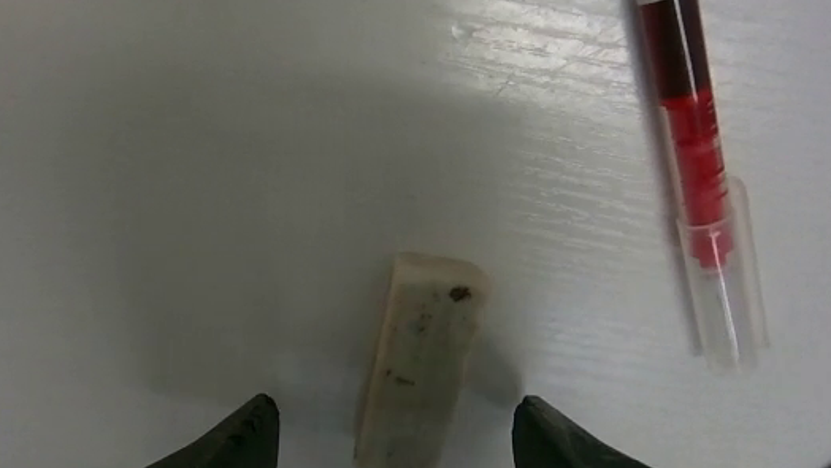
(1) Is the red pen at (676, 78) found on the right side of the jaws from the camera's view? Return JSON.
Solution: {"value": true}
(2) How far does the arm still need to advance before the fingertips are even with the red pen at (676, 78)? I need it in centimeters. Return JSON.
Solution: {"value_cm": 2.6}
